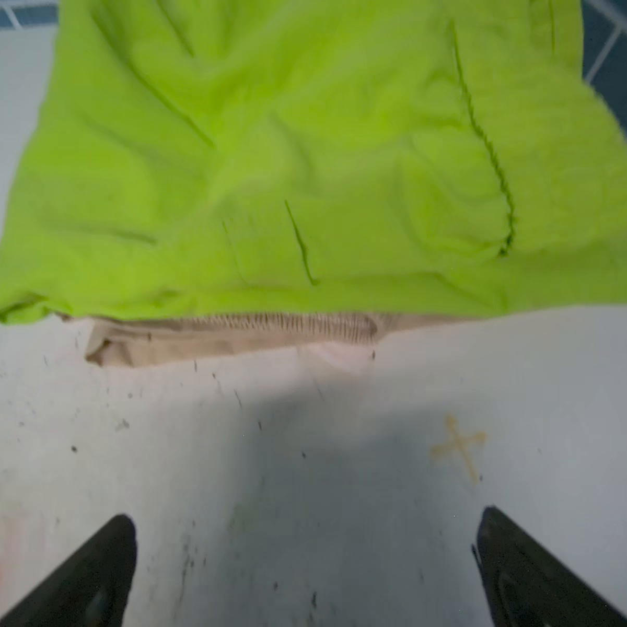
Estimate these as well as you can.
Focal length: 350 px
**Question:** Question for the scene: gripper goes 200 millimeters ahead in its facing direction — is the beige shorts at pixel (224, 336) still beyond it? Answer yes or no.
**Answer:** no

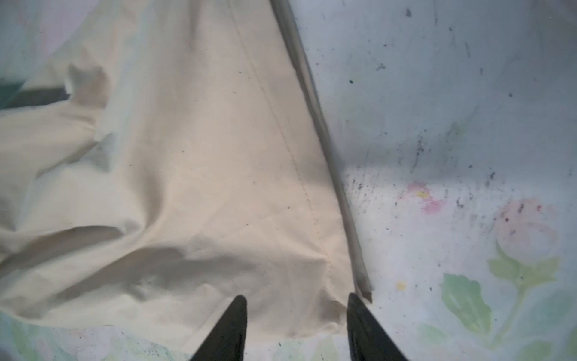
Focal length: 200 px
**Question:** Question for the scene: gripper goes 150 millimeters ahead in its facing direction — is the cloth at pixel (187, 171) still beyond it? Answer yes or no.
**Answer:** no

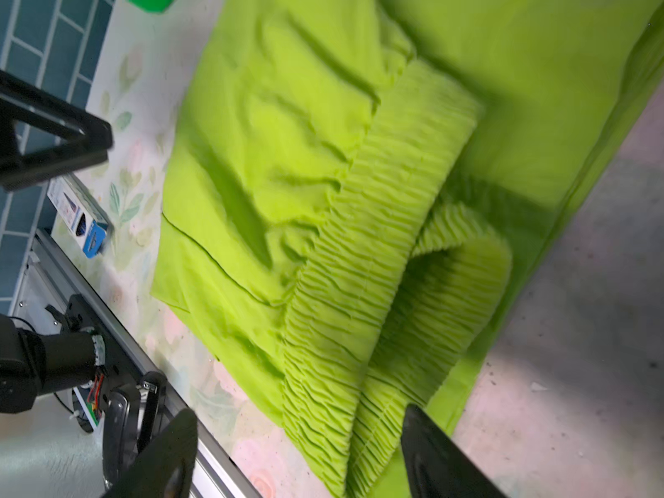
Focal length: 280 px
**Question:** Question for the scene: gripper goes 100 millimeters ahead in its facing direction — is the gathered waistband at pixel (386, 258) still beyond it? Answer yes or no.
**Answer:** no

